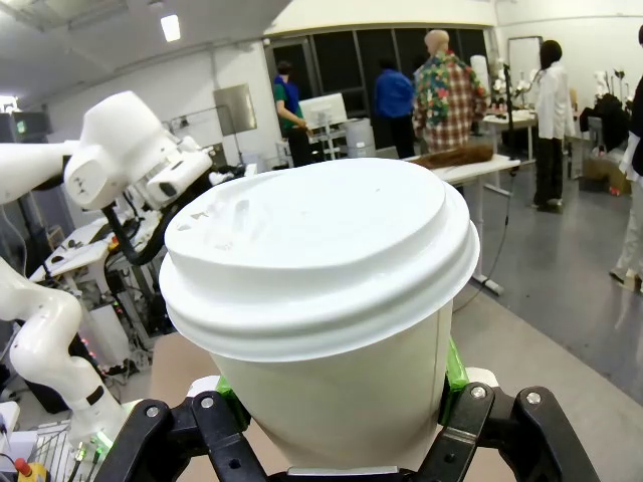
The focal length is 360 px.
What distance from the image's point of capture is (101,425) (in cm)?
68.6

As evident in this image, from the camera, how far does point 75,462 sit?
62.5 cm

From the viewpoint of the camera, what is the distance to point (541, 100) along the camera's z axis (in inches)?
115.88

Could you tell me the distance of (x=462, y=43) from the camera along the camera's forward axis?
6.006 m

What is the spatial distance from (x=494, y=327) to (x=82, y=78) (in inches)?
249.07

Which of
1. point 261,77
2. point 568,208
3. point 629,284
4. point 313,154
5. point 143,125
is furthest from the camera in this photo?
point 261,77

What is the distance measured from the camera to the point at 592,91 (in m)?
3.876

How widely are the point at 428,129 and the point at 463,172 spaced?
2.427 ft

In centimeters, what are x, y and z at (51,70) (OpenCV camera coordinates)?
(-338.7, -226.4, 330.4)

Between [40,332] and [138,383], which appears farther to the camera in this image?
[138,383]

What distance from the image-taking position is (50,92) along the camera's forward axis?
14.376 feet

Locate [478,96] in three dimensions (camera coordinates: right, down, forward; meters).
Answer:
(1.141, -1.119, 2.340)

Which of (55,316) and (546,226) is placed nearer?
(55,316)

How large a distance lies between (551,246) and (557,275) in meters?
0.480

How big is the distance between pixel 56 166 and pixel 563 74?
3.825m

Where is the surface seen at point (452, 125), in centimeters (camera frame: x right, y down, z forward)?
(89.8, -86.3, 231.1)

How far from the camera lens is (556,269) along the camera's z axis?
7.641ft

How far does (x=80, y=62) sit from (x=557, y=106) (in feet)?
18.233

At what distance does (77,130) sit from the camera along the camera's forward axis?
5021 millimetres

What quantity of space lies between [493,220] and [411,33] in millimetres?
4924

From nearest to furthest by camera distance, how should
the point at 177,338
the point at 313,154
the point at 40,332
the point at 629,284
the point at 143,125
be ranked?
the point at 143,125
the point at 40,332
the point at 177,338
the point at 629,284
the point at 313,154

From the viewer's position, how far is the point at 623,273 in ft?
6.479

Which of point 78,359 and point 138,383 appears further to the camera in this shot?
point 138,383
